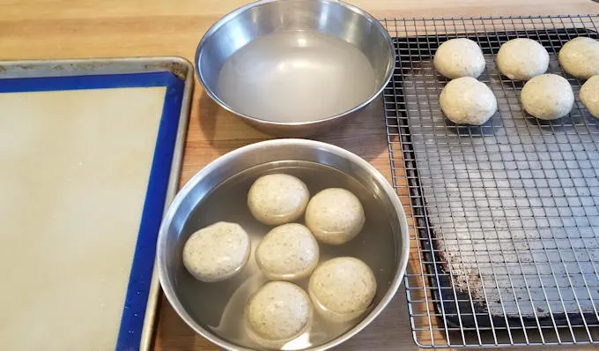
Prompt: What gripper opening do I need for the dough ball at pixel [277, 314], in mm? Number only.
Response: 71

Prompt: How far away from the viewer does the seeded dough ball at pixel [342, 288] sit, in mm? Number only.
Response: 605

Prompt: What's the range from the camera to the dough ball at pixel [277, 314], in mm? Number only.
Response: 589

Prompt: width of the seeded dough ball at pixel [342, 288], in mm? Number only.
Response: 68

